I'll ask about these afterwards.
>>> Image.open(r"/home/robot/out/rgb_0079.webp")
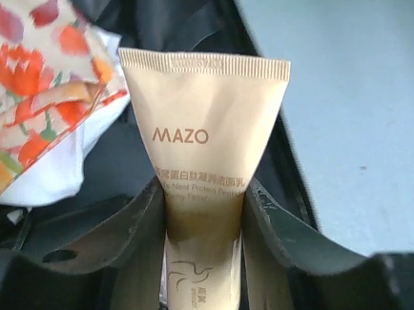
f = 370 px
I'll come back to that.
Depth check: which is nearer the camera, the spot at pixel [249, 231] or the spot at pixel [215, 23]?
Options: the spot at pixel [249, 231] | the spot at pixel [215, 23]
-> the spot at pixel [249, 231]
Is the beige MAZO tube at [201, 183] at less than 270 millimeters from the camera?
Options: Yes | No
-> Yes
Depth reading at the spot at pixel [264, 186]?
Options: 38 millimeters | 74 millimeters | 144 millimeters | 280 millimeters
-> 280 millimeters
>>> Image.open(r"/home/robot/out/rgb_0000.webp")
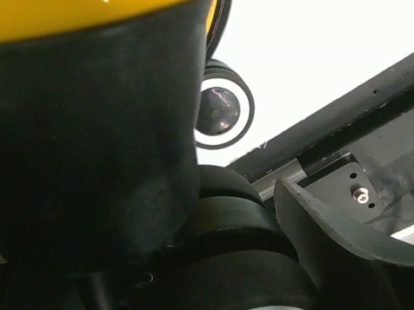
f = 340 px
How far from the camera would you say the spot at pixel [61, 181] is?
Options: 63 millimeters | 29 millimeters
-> 63 millimeters
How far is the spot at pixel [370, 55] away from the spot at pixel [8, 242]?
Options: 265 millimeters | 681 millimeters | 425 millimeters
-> 265 millimeters
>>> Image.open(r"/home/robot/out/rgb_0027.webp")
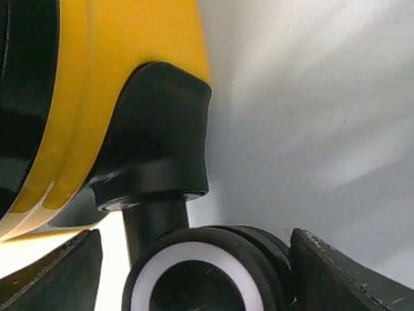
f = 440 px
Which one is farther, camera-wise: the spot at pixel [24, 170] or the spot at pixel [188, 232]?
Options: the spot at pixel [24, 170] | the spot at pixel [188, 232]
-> the spot at pixel [188, 232]
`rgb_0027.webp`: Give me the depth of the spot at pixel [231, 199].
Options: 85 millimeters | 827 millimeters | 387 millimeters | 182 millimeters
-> 182 millimeters
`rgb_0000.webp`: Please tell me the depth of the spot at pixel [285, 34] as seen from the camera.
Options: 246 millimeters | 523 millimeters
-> 246 millimeters
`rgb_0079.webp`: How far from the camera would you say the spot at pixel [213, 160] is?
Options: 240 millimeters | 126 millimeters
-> 126 millimeters
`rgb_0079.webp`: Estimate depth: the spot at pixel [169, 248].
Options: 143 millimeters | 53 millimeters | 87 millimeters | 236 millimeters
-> 143 millimeters
